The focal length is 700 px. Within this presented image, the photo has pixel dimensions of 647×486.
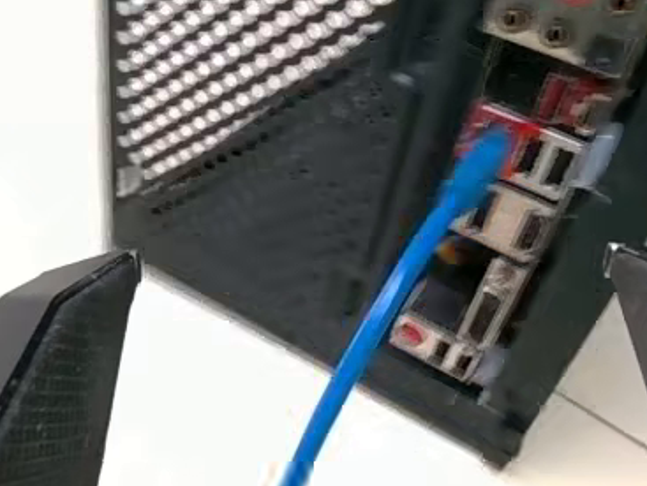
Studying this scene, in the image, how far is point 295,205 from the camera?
0.239 m

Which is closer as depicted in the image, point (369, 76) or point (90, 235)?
point (369, 76)

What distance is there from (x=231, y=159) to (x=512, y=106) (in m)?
0.098

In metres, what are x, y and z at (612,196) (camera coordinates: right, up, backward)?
(0.077, 0.013, -0.186)

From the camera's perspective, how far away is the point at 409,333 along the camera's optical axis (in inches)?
9.90

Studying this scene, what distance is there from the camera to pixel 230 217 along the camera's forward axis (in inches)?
10.15

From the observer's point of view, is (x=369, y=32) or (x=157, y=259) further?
(x=157, y=259)

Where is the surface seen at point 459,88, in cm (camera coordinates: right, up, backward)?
(3.7, 4.2, -18.9)

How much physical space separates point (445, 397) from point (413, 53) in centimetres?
13.1

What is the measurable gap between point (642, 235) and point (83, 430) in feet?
0.521

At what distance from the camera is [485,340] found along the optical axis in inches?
9.27

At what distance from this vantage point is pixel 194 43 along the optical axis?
0.719 ft

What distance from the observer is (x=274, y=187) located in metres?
0.239

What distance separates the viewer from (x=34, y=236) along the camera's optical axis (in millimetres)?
305

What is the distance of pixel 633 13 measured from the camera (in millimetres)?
159

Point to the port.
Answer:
(552, 164)

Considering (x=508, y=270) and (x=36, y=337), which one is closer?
(x=36, y=337)

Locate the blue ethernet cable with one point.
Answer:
(358,367)

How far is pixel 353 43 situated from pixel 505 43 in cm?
4.1
